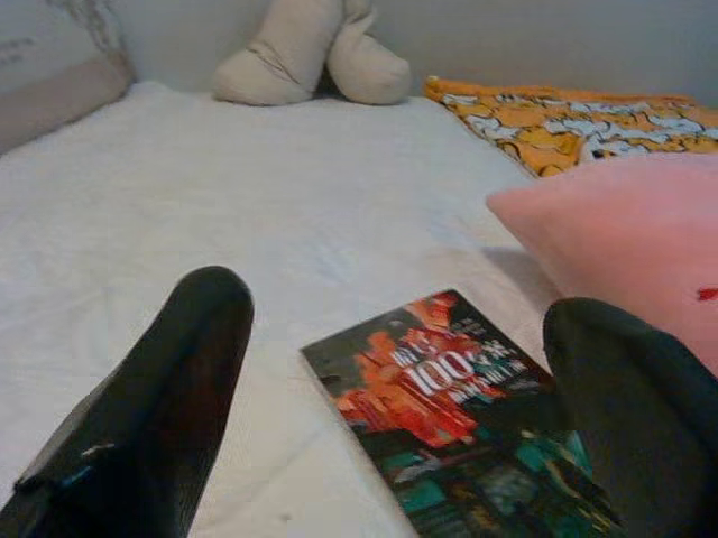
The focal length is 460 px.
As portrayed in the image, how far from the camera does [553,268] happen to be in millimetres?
361

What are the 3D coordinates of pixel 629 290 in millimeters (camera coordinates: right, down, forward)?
(163, 13, 282)

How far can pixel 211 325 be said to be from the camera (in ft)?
0.260

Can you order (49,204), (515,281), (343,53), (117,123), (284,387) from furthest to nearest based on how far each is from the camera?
1. (343,53)
2. (117,123)
3. (49,204)
4. (515,281)
5. (284,387)

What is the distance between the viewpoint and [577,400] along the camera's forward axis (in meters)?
0.091

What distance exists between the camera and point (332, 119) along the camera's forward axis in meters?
0.951

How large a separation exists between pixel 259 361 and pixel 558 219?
24.8 cm

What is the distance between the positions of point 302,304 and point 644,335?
1.067ft

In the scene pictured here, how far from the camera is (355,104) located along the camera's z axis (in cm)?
109.1

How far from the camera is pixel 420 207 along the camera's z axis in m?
0.586

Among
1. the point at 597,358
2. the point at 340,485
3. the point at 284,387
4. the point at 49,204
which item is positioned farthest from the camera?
the point at 49,204

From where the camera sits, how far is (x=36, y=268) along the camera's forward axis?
414mm

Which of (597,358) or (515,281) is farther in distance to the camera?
(515,281)

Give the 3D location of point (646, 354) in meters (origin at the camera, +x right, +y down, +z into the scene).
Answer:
(0.044, 0.013, 0.072)

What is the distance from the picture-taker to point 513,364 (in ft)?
1.045

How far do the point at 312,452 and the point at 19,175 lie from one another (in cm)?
59.8

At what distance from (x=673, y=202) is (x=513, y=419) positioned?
16.9 centimetres

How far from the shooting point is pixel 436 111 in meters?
1.069

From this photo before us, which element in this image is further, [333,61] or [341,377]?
[333,61]

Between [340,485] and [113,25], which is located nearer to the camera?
[340,485]

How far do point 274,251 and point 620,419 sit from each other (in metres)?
0.415

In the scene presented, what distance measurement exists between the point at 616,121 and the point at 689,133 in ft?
0.467

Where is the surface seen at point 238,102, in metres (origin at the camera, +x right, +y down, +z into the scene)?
(-0.282, -0.377, 1.031)
